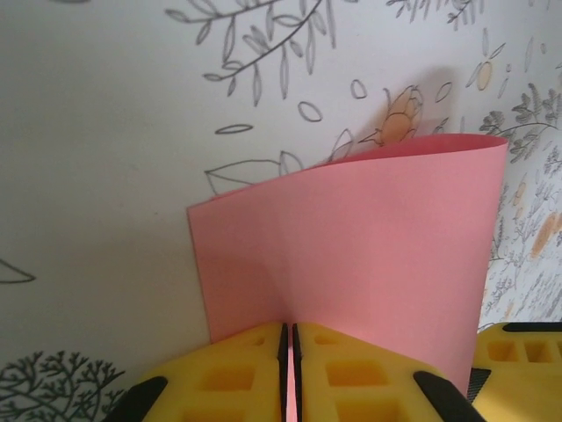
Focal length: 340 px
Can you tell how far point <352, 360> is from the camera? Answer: Roughly 2.7 inches from the viewpoint.
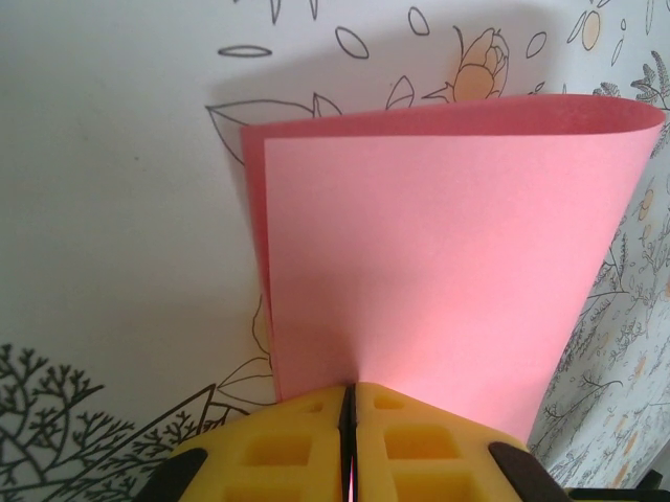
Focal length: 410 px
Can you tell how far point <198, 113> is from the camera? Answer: Roughly 2.2 inches from the viewpoint.
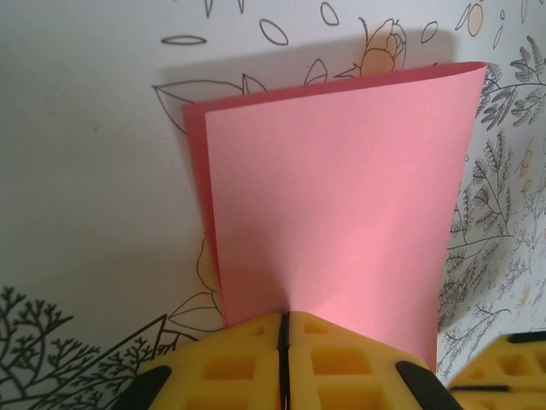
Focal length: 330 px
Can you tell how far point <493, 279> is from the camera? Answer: Roughly 7.7 inches from the viewpoint.
